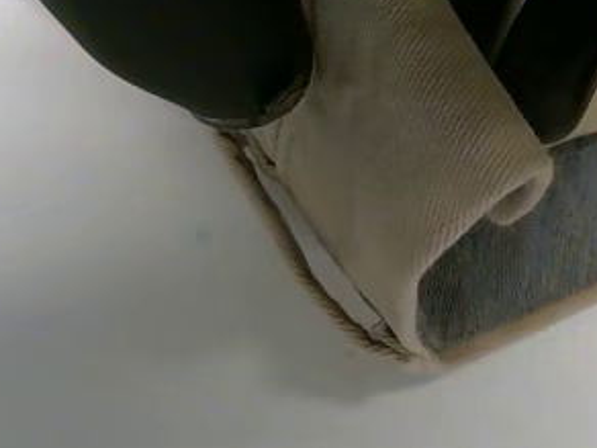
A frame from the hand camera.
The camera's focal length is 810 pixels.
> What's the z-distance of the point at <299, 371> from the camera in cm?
15.8 centimetres.
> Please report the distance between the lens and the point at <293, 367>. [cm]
15.8 centimetres.
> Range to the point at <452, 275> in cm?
17.5 centimetres.
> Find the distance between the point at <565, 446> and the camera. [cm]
17.0 centimetres.
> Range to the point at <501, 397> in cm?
16.9 centimetres.
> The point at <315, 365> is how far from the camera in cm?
15.9 centimetres.
